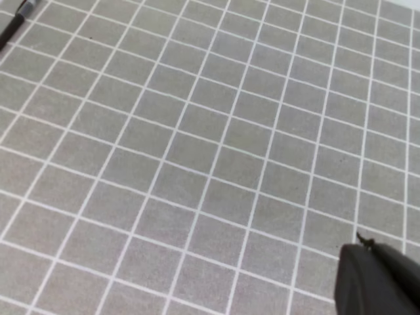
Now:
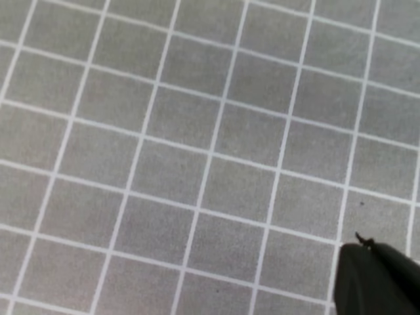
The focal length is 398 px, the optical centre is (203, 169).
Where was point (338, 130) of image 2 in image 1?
[279, 284]
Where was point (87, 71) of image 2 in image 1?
[76, 220]
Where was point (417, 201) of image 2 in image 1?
out of view
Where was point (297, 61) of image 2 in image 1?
[247, 223]
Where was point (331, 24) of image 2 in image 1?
[275, 197]
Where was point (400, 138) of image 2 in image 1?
[331, 295]
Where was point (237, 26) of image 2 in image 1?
[201, 193]
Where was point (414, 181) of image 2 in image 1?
out of view
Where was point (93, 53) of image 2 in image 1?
[84, 206]
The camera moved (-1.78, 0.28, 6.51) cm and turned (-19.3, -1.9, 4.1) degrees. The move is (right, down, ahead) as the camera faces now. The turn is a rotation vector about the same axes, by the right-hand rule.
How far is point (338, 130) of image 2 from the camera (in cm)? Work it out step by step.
Match in image 1: (279, 284)
Lens distortion: small
With the camera's turn undone = (279, 284) rotated by (19.3, 1.9, -4.1) degrees = (293, 141)
Disparity in x = 293 - 338 = -45 px
Pixels from centre = 293 - 203 = 90 px
Depth = (focal length * move right - pixels from centre * move ahead) / disparity = (398 * (-1.78) - 90 * 6.51) / (-45) = (-708.44 - 585.9) / (-45) = -1294.34 / (-45) = 28.8 cm
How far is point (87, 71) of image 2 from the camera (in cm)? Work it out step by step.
Match in image 1: (76, 220)
Lens distortion: small
With the camera's turn undone = (76, 220) rotated by (19.3, 1.9, -4.1) degrees = (88, 93)
Disparity in y = 93 - 71 = 22 px
Pixels from centre = 93 - 169 = -76 px
Depth = (focal length * move down - pixels from centre * move ahead) / disparity = (398 * 0.28 - (-76) * 6.51) / 22 = (111.44 - (-494.76)) / 22 = 606.2 / 22 = 27.6 cm
